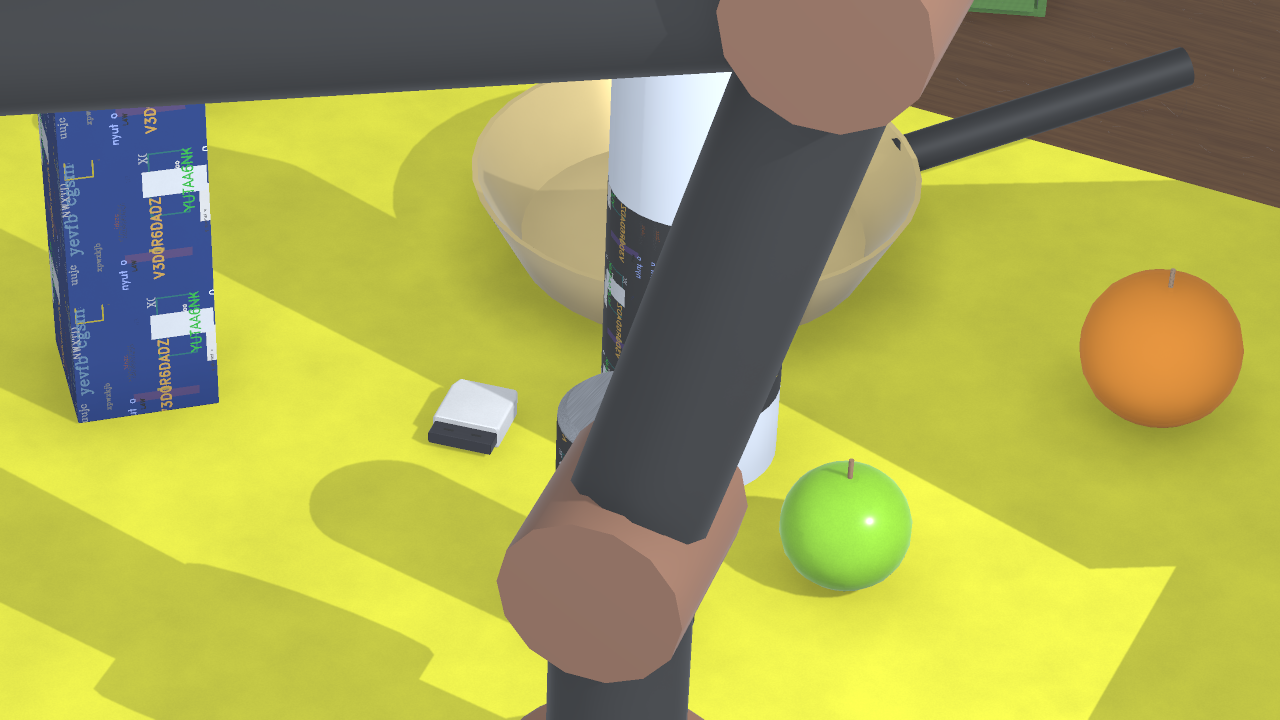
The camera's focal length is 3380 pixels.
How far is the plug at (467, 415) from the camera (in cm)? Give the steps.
True size: about 3.7 cm
Edge pixels: (438, 409), (510, 424)
Size in pixels = sqrt((510 - 438)^2 + (424 - 409)^2) = 74 px
Depth = focal length * true size / size in pixels = 3380 * 3.7 / 74 = 169.0 cm
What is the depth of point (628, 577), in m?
1.318
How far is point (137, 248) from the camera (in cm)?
162.4
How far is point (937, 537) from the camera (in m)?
1.624
